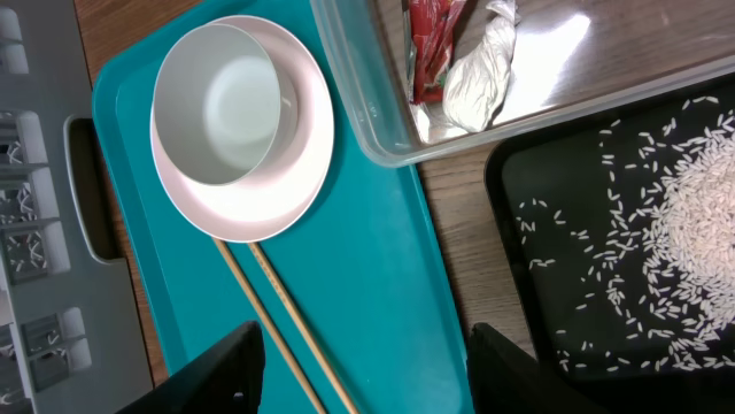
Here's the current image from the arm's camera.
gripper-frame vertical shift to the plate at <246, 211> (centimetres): down by 7.1
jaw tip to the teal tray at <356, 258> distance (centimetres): 21.2
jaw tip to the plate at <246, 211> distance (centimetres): 26.1
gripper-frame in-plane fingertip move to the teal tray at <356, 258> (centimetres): left by 0.8 / down by 9.5
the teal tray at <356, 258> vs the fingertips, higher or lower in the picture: higher
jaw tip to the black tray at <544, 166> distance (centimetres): 20.7
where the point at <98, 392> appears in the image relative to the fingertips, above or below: below
